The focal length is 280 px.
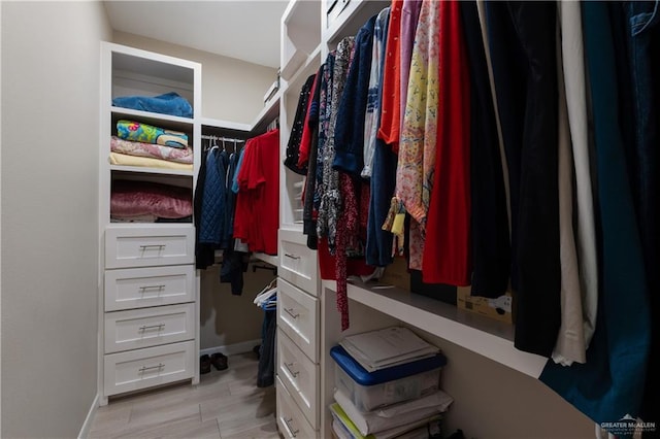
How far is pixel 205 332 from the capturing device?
7.67 feet

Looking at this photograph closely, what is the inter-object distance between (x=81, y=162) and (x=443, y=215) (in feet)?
5.41

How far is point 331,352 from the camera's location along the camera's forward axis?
3.33ft

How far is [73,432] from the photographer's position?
1250 millimetres

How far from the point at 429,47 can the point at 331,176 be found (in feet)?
1.25

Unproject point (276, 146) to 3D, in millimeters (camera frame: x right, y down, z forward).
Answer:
(-298, -408, 1598)

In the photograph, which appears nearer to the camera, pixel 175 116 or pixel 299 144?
pixel 299 144

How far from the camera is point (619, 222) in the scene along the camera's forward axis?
31 cm

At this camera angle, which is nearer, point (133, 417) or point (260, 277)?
point (133, 417)

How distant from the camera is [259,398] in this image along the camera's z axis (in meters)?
1.78

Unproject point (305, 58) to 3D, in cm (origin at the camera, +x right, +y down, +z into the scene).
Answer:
(-10, -69, 122)

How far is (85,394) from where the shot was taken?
1427 millimetres

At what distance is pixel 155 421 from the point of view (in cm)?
156

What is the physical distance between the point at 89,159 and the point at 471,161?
1.81m

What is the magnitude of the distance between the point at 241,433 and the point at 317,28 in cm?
209

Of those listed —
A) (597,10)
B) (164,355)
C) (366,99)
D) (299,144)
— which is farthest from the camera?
(164,355)

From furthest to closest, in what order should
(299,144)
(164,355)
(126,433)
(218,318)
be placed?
1. (218,318)
2. (164,355)
3. (126,433)
4. (299,144)

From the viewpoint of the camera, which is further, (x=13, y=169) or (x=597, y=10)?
(x=13, y=169)

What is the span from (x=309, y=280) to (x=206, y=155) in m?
1.35

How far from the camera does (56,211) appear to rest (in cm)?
104

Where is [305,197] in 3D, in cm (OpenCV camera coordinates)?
(-8, -7, 92)

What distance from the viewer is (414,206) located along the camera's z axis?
51cm

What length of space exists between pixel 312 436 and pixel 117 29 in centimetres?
284
